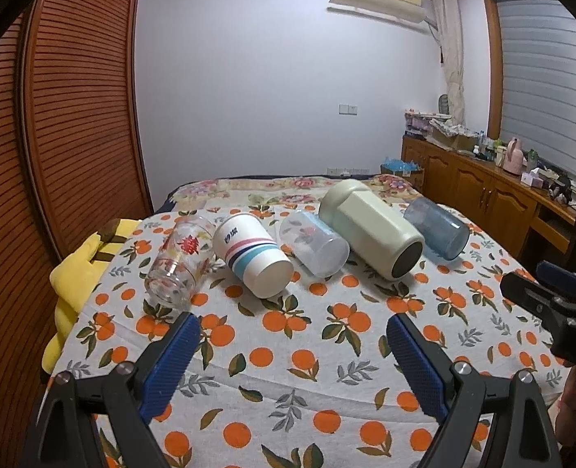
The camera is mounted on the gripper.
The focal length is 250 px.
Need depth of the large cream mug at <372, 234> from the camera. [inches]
10.8
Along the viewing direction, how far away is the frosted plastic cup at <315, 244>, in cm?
27.9
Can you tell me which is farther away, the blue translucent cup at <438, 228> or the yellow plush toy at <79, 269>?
yellow plush toy
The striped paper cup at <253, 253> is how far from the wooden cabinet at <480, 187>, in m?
1.638
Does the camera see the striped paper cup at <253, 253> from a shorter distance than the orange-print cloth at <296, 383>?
No.
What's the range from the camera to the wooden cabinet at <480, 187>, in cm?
124.2
